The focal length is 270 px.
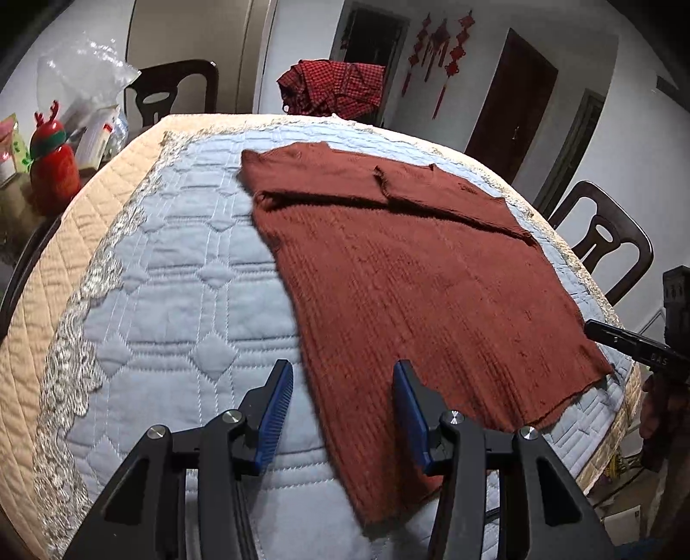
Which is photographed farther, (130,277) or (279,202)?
(279,202)

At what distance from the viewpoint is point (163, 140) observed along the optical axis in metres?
0.303

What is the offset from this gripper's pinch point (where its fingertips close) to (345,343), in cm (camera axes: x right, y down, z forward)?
(0.3, -1.1, 0.1)

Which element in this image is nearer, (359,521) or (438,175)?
(359,521)

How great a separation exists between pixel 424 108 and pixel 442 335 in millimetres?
2971

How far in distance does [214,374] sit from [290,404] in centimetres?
3.9

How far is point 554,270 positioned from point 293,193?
311mm

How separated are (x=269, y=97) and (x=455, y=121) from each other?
1.719 meters

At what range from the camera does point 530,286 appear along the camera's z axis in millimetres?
202

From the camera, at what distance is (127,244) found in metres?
0.149

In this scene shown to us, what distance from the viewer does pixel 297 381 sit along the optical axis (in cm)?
12.0

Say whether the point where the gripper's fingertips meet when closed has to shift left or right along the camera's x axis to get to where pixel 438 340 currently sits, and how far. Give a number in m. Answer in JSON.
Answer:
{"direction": "right", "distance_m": 0.056}

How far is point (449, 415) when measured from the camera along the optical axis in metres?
0.075

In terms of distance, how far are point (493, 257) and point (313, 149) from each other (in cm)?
24.6

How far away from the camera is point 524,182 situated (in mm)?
2175

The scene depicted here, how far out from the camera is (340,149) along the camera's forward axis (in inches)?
13.90

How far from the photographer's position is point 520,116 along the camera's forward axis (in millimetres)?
1710

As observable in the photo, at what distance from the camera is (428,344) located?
0.138 m

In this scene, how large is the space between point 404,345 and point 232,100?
3.700 feet

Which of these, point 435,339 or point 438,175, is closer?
point 435,339

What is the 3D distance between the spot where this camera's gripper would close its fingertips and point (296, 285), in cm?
5.3

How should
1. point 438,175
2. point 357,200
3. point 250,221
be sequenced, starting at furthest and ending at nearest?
point 438,175 > point 357,200 > point 250,221

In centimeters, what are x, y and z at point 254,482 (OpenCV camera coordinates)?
(-3.5, 7.7, 8.4)

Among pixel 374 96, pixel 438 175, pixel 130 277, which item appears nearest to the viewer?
pixel 130 277

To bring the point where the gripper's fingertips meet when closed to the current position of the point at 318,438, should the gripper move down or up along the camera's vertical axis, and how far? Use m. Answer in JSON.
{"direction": "down", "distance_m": 0.028}

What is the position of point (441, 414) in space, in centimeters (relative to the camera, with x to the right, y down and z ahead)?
(3.4, 4.0, 7.8)

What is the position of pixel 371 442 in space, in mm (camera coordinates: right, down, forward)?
(14, 63, 101)
